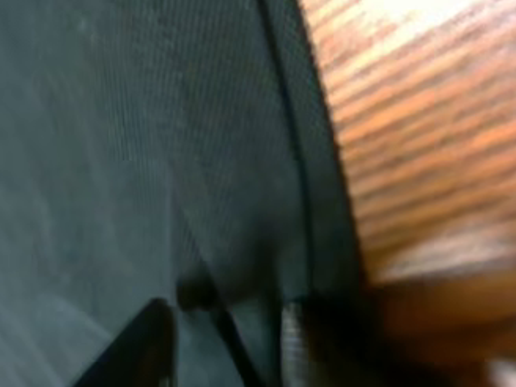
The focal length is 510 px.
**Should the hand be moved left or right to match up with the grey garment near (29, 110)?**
left

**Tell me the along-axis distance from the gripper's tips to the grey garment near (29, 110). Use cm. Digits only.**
3.7

